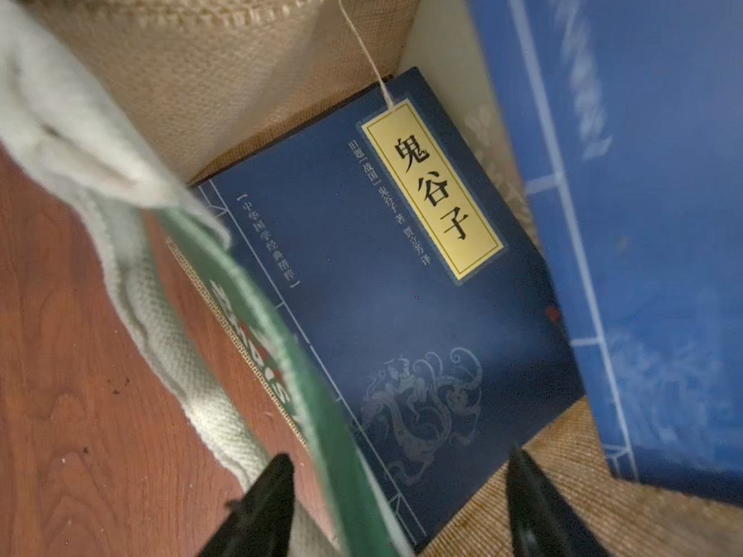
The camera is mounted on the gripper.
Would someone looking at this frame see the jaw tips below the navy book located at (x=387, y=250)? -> Yes.
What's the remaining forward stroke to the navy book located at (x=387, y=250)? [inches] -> ~4.7 inches.
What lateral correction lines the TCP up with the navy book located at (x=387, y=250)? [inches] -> 0.4 inches to the left.
